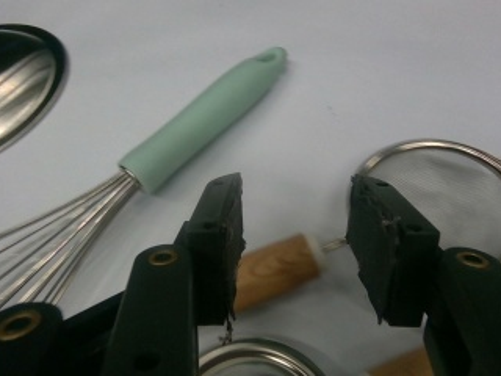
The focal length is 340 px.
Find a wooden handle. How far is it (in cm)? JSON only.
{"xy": [281, 265], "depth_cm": 13.3}
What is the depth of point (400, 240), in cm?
7.4
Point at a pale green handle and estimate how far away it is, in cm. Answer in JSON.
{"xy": [227, 99], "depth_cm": 19.5}
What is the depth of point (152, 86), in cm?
22.8
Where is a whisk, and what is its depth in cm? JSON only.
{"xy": [18, 268], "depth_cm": 17.1}
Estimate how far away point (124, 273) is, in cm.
16.5
